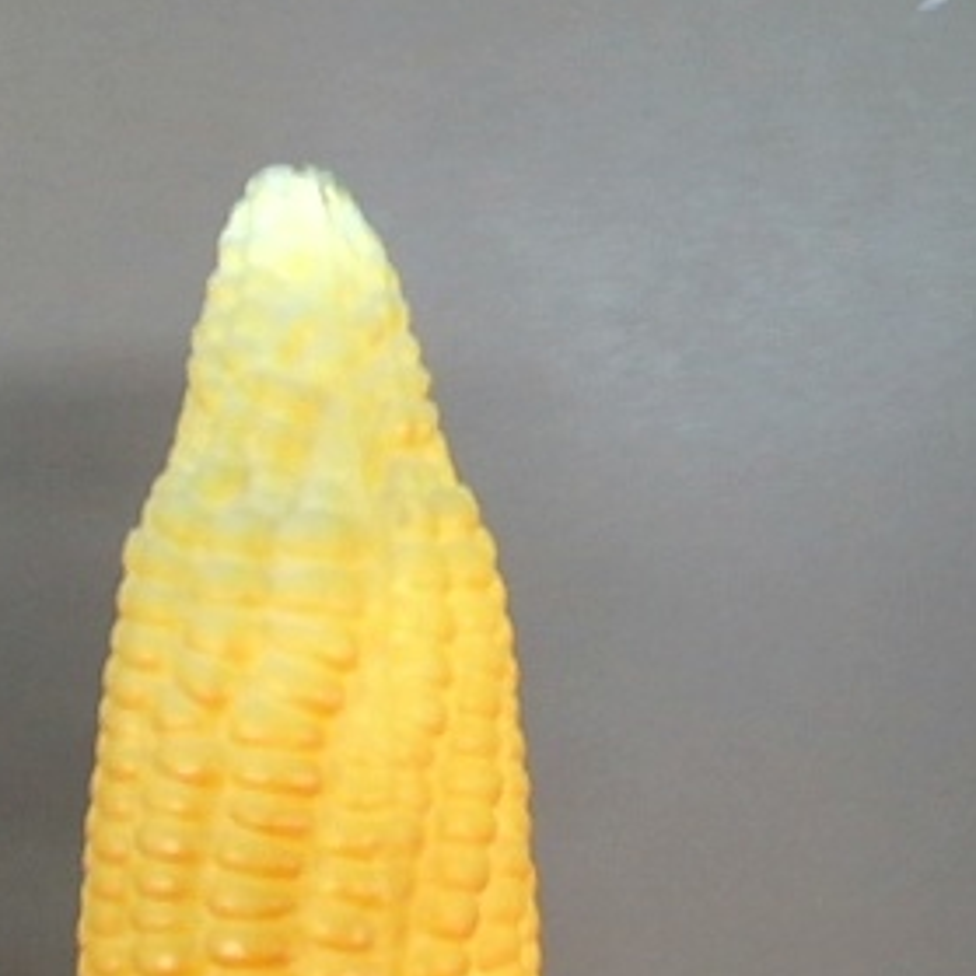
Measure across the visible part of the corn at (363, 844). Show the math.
Actual span: about 4.0 cm
Edges: (89, 844), (526, 844)
Apparent span = 526 - 89 = 437 px
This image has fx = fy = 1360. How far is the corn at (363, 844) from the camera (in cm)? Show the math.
Depth = focal length * actual span / apparent span = 1360 * 4.0 / 437 = 12.4 cm
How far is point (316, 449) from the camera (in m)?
0.119
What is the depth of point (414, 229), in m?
0.347
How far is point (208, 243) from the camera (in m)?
0.348
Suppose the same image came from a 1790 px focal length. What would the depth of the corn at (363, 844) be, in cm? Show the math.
Depth = focal length * actual span / apparent span = 1790 * 4.0 / 437 = 16.4 cm
